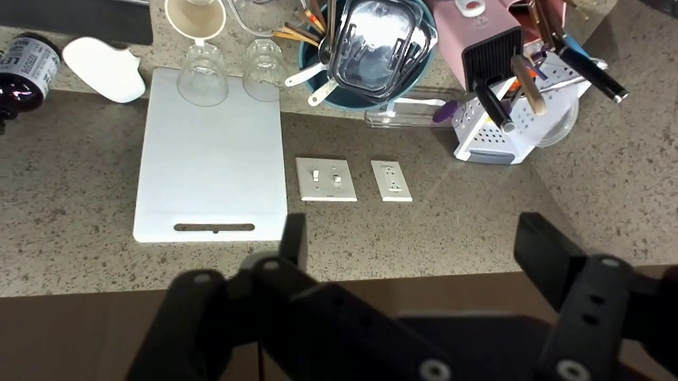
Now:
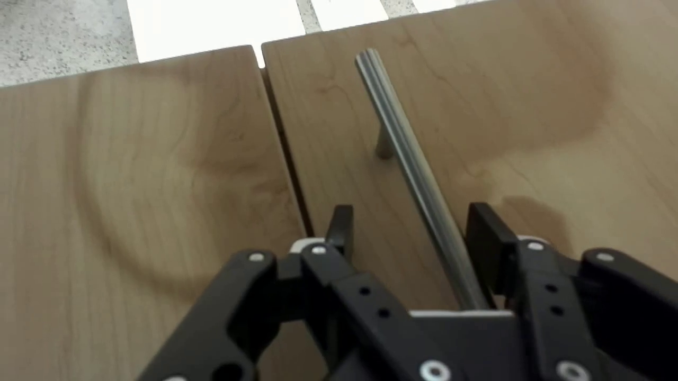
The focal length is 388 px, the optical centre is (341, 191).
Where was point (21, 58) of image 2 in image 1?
[29, 167]
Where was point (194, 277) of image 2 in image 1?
out of view
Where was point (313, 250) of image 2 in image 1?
on the gripper
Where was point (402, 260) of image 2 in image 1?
out of view
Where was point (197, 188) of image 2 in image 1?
out of view
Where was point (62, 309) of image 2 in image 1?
out of view
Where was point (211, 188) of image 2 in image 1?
out of view
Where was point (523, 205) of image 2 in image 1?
out of view
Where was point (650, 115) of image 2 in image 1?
out of view
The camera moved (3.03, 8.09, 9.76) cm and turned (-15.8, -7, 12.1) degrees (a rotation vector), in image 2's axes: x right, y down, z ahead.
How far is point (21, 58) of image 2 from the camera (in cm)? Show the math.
Same point in image 1: (29, 167)
Lens distortion: small
Without the rotation = (29, 167) rotated by (15.8, 7, -12.1) degrees = (83, 122)
Disparity in y = 122 - 58 = 64 px
Pixels from centre = 122 - 191 = -69 px
Depth = (focal length * move down - pixels from centre * move ahead) / disparity = (388 * 8.09 - (-69) * 9.76) / 64 = (3138.92 - (-673.44)) / 64 = 3812.36 / 64 = 59.6 cm
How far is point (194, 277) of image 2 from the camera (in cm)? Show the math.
Same point in image 1: out of view, so can't triangulate
Estimated depth ≈ 16.4 cm
